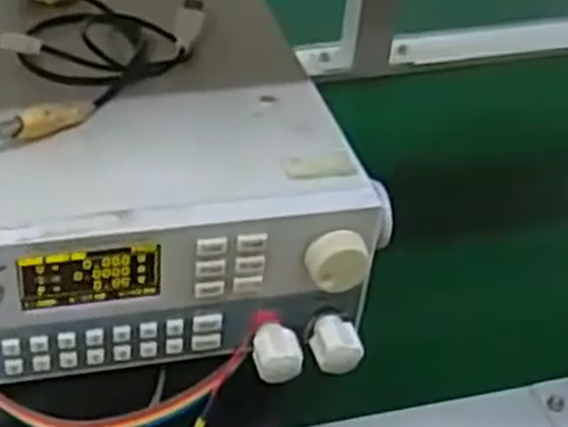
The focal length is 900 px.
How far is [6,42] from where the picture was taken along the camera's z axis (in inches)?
18.85

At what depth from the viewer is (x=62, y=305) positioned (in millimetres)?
409

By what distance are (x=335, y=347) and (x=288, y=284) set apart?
3.8 cm

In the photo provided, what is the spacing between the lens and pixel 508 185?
785 mm

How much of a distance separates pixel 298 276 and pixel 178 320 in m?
0.063

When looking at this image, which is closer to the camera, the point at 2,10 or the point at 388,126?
the point at 2,10

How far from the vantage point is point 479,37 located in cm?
105.0

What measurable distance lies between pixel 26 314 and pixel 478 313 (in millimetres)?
462

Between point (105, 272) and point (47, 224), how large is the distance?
36 millimetres

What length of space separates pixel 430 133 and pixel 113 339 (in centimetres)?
50.3

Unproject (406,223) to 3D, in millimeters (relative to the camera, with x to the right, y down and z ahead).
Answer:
(112, 10, 831)

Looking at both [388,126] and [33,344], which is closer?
[33,344]

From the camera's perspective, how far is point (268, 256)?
1.373 ft

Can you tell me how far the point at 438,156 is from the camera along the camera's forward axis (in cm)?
84.0

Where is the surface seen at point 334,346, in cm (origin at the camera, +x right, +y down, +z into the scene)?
(2.4, 6.4, 43.0)

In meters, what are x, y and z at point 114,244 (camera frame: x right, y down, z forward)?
(-0.076, 0.014, 0.397)

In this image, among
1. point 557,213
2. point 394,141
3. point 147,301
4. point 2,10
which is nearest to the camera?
point 147,301

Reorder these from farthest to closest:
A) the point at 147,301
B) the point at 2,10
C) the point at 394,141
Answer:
1. the point at 394,141
2. the point at 2,10
3. the point at 147,301

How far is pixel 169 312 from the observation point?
42.6 centimetres

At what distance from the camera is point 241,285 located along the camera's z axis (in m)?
0.423

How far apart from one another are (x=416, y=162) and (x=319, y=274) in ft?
1.465

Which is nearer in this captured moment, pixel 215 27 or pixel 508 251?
pixel 215 27

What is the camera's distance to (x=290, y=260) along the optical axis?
0.423 metres
